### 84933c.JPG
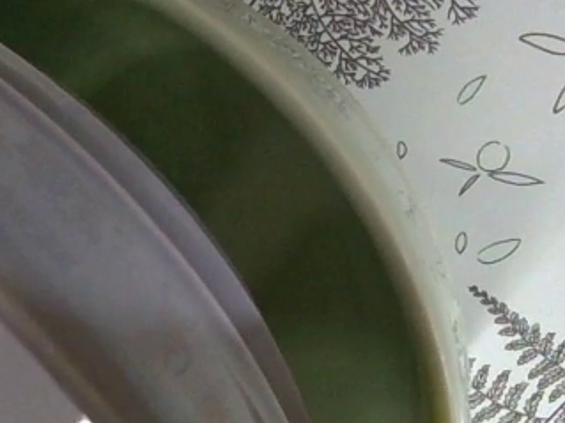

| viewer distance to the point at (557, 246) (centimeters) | 14.8 |
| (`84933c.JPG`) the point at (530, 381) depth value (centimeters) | 15.8 |
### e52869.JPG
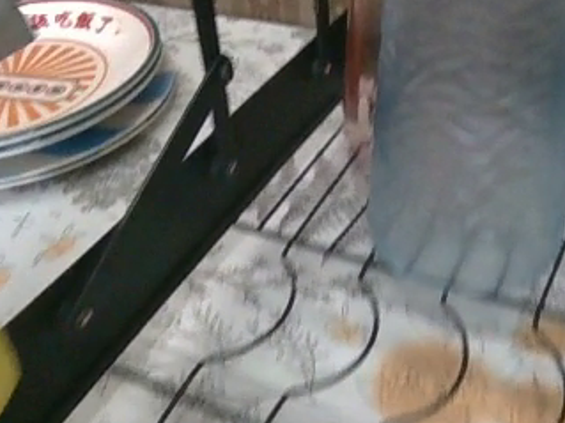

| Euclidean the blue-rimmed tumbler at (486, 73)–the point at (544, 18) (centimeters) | 2.6 |
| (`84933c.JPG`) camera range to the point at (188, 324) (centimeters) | 6.5 |
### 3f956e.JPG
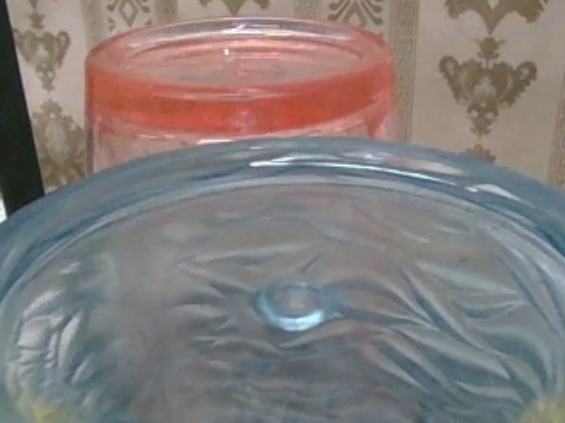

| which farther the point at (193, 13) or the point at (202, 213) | point at (193, 13) |
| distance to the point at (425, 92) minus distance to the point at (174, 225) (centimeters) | 24.8 |
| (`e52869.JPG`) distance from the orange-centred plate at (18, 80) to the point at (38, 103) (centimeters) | 3.9 |
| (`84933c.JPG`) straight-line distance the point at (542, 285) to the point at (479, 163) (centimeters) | 3.1 |
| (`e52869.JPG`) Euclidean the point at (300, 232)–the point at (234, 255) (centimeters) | 3.5 |
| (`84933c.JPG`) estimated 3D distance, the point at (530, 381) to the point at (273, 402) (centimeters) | 10.5 |
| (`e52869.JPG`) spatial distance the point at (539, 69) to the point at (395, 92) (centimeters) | 5.4 |
